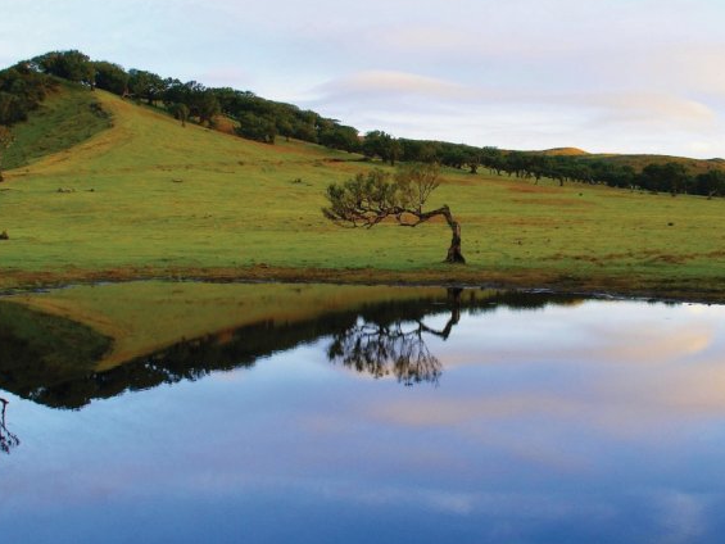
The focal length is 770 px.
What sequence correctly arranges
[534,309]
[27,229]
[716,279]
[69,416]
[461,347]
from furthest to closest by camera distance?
[27,229] > [716,279] > [534,309] > [461,347] > [69,416]

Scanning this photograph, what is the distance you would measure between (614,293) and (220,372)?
70.6 ft

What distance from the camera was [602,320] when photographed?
27954 millimetres

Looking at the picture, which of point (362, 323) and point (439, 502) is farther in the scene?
point (362, 323)

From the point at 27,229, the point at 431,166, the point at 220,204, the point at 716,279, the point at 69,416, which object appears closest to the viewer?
the point at 69,416

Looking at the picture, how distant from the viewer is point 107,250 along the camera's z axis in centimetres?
4735

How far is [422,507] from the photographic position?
36.4 ft

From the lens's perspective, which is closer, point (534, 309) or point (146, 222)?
point (534, 309)

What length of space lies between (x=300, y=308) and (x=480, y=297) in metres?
8.64

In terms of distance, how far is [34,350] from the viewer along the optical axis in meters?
21.3

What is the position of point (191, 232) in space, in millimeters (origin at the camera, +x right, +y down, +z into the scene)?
(-13331, -3068, 59768)

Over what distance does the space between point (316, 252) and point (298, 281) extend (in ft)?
34.0

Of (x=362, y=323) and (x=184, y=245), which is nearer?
(x=362, y=323)

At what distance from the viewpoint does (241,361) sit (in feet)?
67.8

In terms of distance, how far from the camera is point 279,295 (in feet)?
109

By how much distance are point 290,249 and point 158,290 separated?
16.4 meters

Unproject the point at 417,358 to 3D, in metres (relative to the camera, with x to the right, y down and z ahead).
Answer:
(1.53, 2.40, 21.43)

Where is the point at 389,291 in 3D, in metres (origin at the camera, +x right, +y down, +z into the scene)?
(1.24, 0.90, 35.25)

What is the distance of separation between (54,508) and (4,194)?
72.9 meters

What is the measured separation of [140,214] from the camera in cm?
6824

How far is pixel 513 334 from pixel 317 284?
14.4 metres

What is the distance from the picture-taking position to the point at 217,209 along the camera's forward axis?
72.9m

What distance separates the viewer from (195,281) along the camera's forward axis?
37.3 metres
